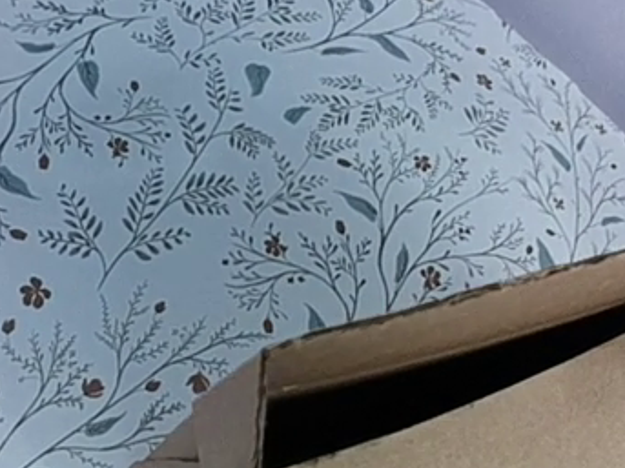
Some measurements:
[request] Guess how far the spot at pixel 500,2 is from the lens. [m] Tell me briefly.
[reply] The spot at pixel 500,2 has a depth from the camera of 0.63 m.
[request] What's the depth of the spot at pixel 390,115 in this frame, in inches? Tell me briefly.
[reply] The estimated depth of the spot at pixel 390,115 from the camera is 18 in.
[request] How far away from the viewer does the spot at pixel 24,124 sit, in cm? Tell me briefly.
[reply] The depth of the spot at pixel 24,124 is 35 cm.
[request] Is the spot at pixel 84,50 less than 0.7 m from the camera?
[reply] yes
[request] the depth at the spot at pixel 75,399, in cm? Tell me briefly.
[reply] The camera sees the spot at pixel 75,399 at a depth of 29 cm.
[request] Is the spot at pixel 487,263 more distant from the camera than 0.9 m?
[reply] no
